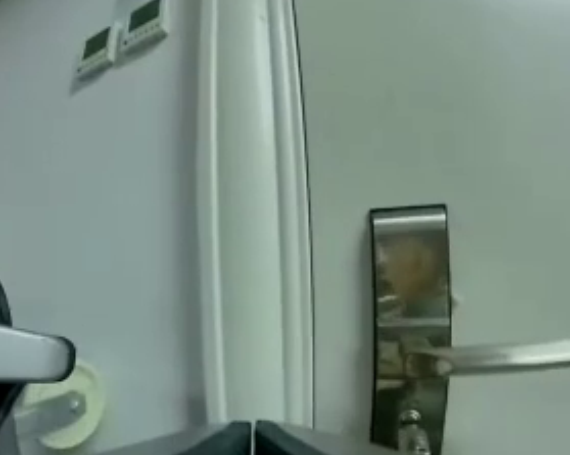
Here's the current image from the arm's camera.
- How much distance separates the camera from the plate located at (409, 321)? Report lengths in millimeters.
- Roughly 258 millimetres
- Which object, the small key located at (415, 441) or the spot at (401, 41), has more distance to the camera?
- The spot at (401, 41)
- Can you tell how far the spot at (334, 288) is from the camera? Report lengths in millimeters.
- Roughly 294 millimetres
